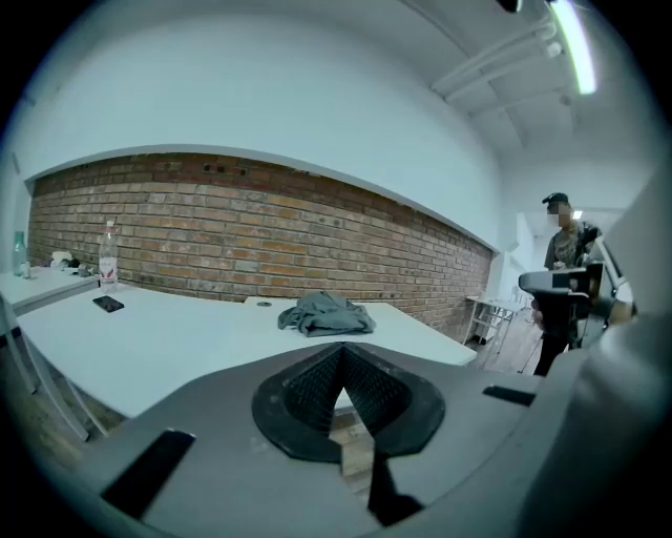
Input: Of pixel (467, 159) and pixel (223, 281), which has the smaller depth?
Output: pixel (223, 281)
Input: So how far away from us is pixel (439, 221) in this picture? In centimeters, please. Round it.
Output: 122
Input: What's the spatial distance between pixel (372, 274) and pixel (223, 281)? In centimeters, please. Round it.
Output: 86
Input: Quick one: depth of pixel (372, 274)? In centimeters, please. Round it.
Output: 101
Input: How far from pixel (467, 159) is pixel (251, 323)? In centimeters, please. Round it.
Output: 216
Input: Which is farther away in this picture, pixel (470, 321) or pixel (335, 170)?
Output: pixel (470, 321)
